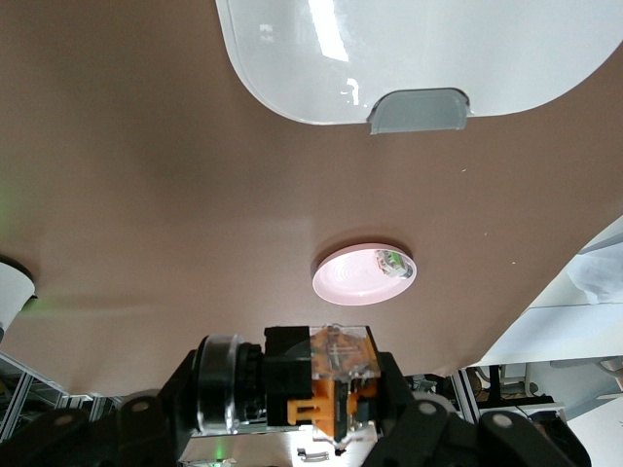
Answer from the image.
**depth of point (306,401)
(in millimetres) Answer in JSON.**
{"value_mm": 123}

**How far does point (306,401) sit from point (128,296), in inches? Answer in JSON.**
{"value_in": 26.0}

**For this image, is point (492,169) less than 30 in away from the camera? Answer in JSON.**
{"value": true}

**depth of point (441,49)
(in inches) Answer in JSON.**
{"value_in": 8.4}

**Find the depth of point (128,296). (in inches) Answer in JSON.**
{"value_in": 27.0}

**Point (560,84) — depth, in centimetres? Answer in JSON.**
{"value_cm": 23.9}

